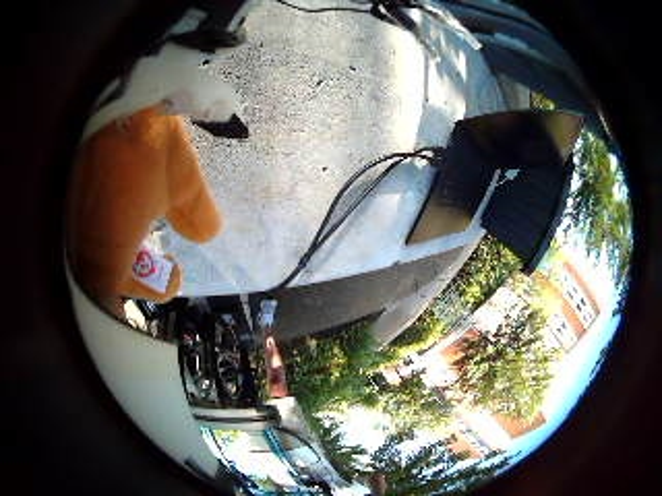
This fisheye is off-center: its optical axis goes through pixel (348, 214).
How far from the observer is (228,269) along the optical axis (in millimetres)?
166

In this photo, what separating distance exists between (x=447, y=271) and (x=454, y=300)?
4.294ft

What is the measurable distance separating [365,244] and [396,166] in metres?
0.13

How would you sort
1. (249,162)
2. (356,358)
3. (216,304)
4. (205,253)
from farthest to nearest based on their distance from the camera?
(356,358) > (216,304) > (205,253) > (249,162)

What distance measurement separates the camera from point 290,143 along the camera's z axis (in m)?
0.12

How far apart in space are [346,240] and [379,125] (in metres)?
0.16

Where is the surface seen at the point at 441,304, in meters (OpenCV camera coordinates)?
(2.563, 1.971, 3.446)

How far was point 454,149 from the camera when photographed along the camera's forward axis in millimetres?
204

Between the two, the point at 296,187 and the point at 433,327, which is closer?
the point at 296,187

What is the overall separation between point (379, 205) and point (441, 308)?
458.7 centimetres

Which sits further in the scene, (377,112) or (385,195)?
(385,195)

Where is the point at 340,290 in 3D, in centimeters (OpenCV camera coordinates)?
(-3.4, 50.0, 124.8)

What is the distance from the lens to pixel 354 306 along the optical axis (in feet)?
5.12

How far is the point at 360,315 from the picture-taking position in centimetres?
177.8

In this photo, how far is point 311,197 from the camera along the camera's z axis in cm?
16.4

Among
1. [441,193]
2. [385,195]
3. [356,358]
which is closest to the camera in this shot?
[385,195]

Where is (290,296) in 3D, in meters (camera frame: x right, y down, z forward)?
(-0.380, 0.470, 1.021)

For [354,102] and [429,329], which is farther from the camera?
[429,329]

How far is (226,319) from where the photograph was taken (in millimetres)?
408

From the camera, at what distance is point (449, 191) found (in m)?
0.26

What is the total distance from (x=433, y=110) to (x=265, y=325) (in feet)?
4.17

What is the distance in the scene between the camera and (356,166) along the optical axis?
0.548 ft

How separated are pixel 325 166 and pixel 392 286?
5.828ft
